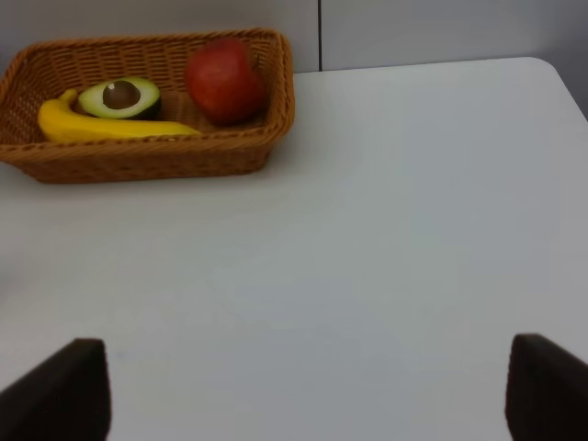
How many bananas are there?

There is one banana.

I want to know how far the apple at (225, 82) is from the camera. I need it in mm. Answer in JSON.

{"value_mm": 532}

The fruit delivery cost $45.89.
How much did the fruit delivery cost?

The fruit delivery cost $45.89.

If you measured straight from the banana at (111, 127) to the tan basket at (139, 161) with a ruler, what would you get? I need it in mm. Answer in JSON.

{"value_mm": 53}

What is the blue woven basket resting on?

The basket is brown, not blue; it's on a white table.

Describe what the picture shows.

A brown woven basket holding a banana, a halved avocado and a round red fruit sits on a white table, with dark gripper fingers at the lower corners.

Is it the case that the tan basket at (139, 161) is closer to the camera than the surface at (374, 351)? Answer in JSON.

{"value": false}

